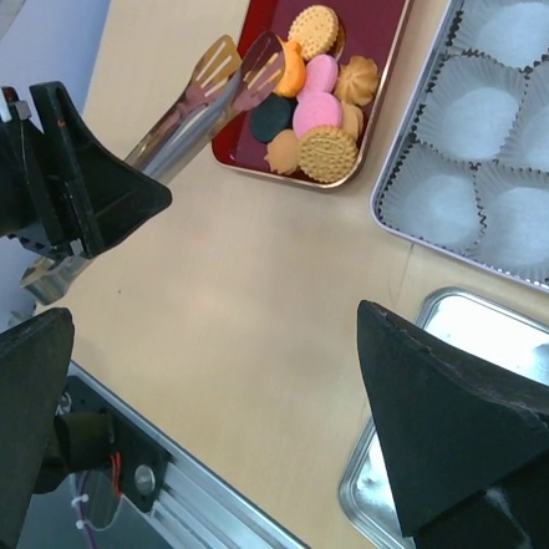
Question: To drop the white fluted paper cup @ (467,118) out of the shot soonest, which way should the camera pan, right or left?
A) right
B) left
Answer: B

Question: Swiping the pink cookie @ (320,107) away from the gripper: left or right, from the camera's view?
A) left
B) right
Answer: B

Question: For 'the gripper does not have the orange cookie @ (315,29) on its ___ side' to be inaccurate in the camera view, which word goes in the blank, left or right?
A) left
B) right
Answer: B

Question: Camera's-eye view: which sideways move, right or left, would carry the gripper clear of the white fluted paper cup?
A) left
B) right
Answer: A

